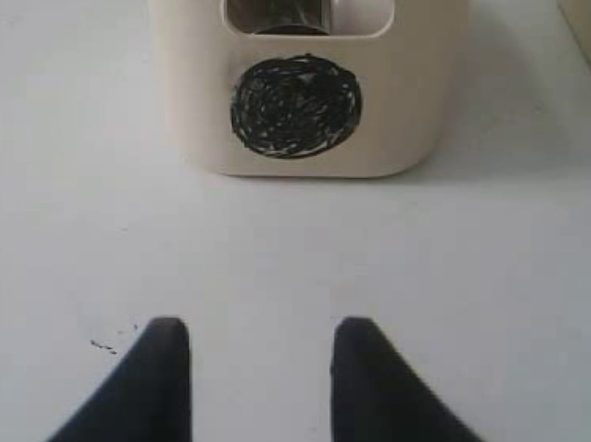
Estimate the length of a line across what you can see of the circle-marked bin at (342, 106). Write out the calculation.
Actual size ≈ 14.8 cm
Edge pixels: (148, 0), (468, 0)
Apparent size = 468 - 148 = 320 px
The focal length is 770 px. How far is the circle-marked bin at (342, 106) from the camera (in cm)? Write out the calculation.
Distance = focal length × actual size / apparent size = 770 × 14.8 / 320 = 35.6 cm
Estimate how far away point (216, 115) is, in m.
0.388
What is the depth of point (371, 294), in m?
0.354
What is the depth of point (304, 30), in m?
0.383
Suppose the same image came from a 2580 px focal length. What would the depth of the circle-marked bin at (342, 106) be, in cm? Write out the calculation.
Distance = focal length × actual size / apparent size = 2580 × 14.8 / 320 = 119.3 cm
